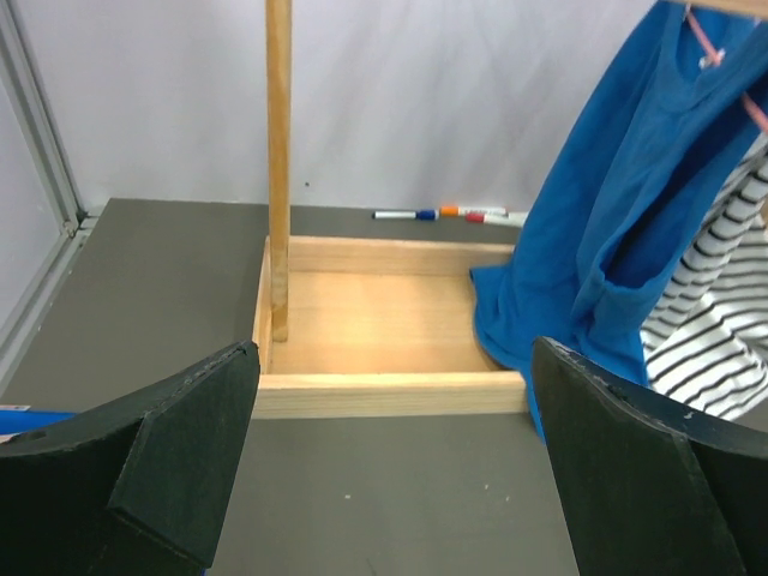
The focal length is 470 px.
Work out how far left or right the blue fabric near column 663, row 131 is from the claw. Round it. right: 0.21m
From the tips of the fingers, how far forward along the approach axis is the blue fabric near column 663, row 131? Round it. approximately 0.26m
